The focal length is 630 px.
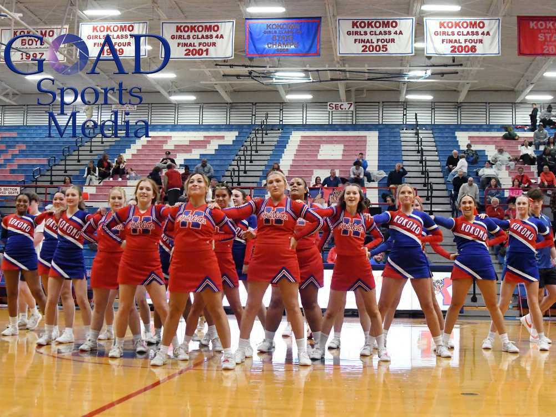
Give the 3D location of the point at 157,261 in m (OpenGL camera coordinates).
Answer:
(-1.24, -0.54, -6.46)

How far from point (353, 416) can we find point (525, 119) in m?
27.3

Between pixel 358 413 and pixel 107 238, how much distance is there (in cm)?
365

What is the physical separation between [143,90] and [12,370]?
26.1 m

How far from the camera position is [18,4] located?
20.1 meters

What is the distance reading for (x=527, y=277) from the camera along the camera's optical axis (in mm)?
7913

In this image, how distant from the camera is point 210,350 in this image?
7334 mm

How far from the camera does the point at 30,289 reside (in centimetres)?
838

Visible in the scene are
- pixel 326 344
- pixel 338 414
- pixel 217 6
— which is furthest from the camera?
pixel 217 6

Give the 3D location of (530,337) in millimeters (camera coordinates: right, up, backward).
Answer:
(3391, -1734, -8453)

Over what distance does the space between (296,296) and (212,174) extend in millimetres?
12830

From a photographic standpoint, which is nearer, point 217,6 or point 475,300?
point 475,300

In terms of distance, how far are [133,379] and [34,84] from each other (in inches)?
1056

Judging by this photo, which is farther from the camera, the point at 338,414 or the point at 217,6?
the point at 217,6

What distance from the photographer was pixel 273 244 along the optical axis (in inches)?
246

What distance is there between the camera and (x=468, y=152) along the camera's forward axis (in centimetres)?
1970

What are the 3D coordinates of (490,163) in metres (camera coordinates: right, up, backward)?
(6.28, 1.34, -18.64)

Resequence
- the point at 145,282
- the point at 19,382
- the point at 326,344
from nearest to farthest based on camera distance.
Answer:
the point at 19,382
the point at 145,282
the point at 326,344

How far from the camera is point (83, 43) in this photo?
623 inches

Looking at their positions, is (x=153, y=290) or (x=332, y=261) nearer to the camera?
(x=153, y=290)

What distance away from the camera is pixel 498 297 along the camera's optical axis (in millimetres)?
13722

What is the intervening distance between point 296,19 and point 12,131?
18268mm

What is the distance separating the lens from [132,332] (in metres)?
7.07
